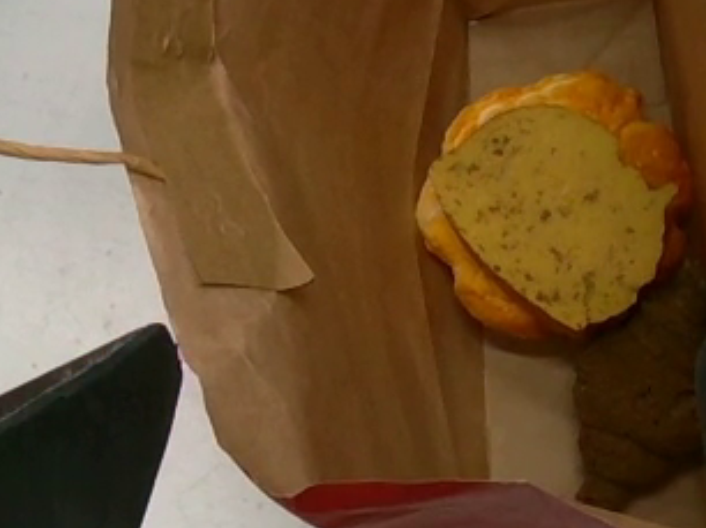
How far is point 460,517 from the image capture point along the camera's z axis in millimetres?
231

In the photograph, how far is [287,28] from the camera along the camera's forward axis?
14.38 inches

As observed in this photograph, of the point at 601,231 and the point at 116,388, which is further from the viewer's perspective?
the point at 601,231

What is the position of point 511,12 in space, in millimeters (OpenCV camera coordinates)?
(93, -147, 521)

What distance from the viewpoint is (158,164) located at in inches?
10.47

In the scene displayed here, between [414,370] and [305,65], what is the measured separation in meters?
0.138

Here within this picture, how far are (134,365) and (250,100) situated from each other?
0.201 m

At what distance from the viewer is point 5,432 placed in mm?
104

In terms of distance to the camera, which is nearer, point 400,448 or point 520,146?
point 400,448

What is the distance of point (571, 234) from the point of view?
413 millimetres

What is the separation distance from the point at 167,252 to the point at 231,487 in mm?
276

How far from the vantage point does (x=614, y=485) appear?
419mm

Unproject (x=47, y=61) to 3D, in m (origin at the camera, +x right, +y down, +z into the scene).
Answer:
(-0.200, -0.135, 0.626)

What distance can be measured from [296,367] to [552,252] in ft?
0.616

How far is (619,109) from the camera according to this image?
454 mm

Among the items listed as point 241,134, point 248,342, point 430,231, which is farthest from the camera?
point 430,231

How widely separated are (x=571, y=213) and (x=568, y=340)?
78 mm

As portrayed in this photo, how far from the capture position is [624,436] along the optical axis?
1.333 ft

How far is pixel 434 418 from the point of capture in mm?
410

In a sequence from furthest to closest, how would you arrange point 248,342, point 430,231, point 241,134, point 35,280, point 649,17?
point 35,280 > point 649,17 > point 430,231 > point 241,134 > point 248,342

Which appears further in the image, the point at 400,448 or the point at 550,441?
the point at 550,441

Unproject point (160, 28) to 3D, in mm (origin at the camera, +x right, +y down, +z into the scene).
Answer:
(-60, -75, 296)

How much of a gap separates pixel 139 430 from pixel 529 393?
1.135ft
